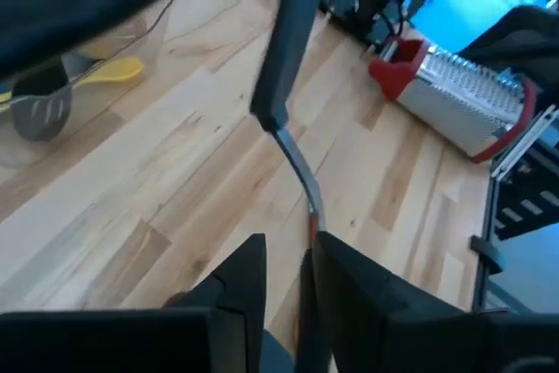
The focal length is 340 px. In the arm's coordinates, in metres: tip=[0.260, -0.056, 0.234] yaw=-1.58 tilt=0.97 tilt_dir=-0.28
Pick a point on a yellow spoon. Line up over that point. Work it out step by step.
Yellow spoon: at (122, 68)
Where the gripper would land: (176, 348)
Gap right in the image ~ -0.112 m
Gap up in the image ~ 0.302 m
Image right, in the arm's axes = (cos(yaw), sin(yaw)) = (cos(-1.58), sin(-1.58)) = (-0.009, -1.000)
Image up, in the arm's axes = (-sin(yaw), cos(yaw)) = (1.000, -0.009)
Move = gap right * image right + gap up * image up = -0.112 * (-0.009, -1.000) + 0.302 * (1.000, -0.009) = (0.303, 0.109) m
New position = tip + move = (0.260, -0.056) + (0.303, 0.109) = (0.563, 0.053) m
Distance to move = sqrt(0.303**2 + 0.109**2) = 0.322 m
Lined up before moving (within 0.02 m)? 0.322 >= 0.02, so no
